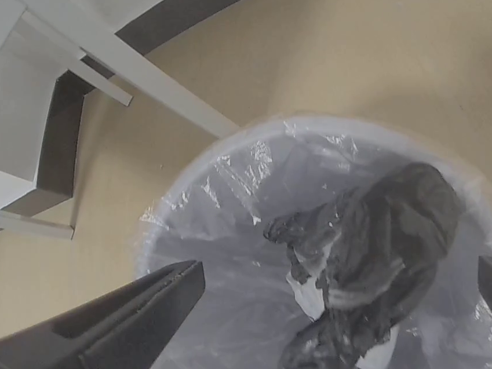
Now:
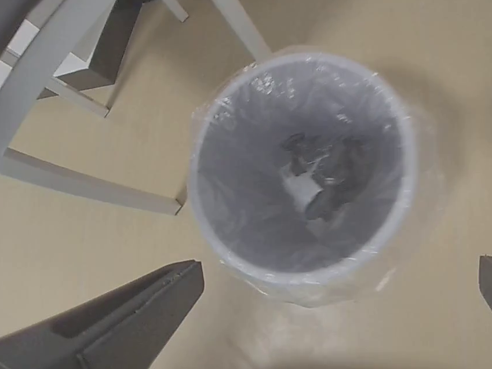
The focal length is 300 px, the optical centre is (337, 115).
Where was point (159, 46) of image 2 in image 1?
[109, 141]
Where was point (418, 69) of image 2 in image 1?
[423, 85]
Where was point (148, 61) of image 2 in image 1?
[101, 162]
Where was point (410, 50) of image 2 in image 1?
[405, 64]
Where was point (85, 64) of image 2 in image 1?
[32, 184]
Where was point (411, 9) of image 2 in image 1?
[389, 14]
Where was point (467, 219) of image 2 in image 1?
out of view
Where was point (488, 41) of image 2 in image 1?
out of view
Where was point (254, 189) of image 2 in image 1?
[251, 344]
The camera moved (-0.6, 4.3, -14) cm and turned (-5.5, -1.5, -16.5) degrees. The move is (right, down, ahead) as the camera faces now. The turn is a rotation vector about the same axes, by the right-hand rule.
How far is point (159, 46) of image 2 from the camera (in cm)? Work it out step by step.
Match in image 1: (109, 141)
Lens distortion: too large to triangulate
Depth by eye ≈ 71.5 cm
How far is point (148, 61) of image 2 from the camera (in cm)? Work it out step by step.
Match in image 1: (101, 162)
Lens distortion: too large to triangulate
Depth by eye ≈ 70.3 cm
